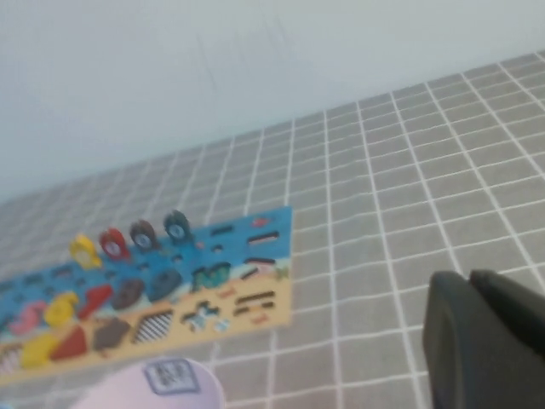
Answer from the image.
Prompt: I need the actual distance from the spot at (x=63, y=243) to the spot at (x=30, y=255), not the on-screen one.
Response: 1.9 inches

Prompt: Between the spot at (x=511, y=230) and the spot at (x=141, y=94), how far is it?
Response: 23.5 inches

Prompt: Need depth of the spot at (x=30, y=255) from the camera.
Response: 27.3 inches

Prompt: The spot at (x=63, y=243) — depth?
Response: 27.1 inches

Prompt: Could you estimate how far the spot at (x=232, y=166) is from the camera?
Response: 28.2 inches

